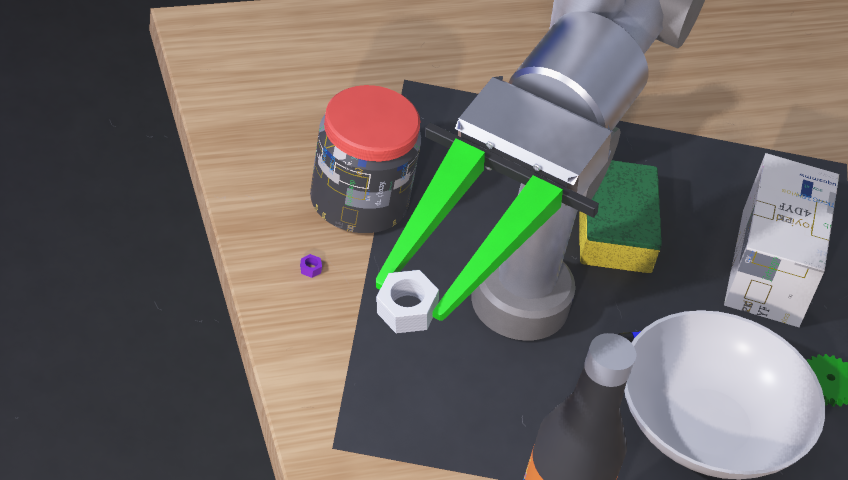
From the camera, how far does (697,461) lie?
1366 mm

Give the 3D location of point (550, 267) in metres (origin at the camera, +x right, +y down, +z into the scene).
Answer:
(0.098, 0.021, 1.441)

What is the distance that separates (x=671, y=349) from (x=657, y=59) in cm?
37.3

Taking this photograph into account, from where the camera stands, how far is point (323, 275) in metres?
1.50

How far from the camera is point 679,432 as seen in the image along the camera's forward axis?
1.43 metres

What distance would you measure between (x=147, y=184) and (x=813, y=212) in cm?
145.9

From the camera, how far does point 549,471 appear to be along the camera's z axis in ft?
4.06

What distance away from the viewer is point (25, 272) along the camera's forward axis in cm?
263.5

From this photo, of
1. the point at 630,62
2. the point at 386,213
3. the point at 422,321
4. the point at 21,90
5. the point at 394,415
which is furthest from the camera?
the point at 21,90

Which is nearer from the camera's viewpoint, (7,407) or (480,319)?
(480,319)

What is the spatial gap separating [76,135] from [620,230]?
58.41 inches

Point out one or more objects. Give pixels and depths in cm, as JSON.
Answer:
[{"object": "bottle", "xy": [587, 419], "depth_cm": 120.5}, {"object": "gear", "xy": [831, 378], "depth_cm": 149.6}]

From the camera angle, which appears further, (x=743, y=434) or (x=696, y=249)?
(x=696, y=249)

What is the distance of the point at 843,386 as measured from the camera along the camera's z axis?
148.6 centimetres

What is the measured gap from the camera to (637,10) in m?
1.22

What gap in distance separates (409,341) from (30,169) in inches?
56.76

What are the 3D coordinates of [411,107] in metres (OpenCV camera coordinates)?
(-0.010, -0.107, 1.500)

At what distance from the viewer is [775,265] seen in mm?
1491
